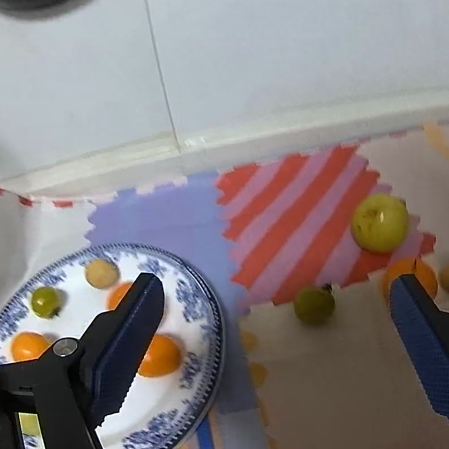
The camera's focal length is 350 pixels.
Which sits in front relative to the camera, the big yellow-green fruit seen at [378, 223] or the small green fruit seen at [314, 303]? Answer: the small green fruit
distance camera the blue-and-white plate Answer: Somewhere near 23.9 cm.
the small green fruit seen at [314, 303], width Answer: The small green fruit seen at [314, 303]: about 3.0 cm.
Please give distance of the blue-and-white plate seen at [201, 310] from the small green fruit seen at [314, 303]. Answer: Around 8.3 cm, point to point.
